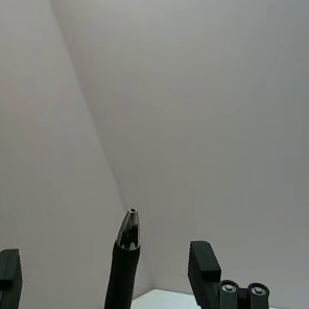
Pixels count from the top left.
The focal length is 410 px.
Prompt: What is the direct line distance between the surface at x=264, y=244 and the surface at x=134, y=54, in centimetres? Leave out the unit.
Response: 40

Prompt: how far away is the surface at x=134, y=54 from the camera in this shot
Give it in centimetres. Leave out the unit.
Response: 77

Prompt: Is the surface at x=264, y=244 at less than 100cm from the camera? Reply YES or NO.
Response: YES

